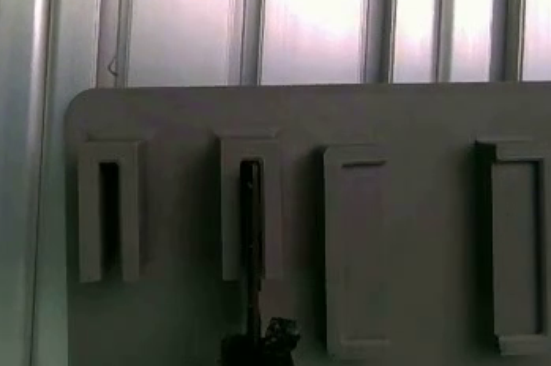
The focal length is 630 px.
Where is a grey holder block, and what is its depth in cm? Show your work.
Pixel: (518, 169)
Edge pixels: (517, 141), (524, 354)
Apparent span = √((524 − 517)² + (354 − 141)²) = 213 px
True span ≈ 5.9 cm
Depth = focal length × true span / apparent span = 630 × 5.9 / 213 = 17.5 cm
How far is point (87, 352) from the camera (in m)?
0.180
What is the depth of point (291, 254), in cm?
18.1
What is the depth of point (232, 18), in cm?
18.8
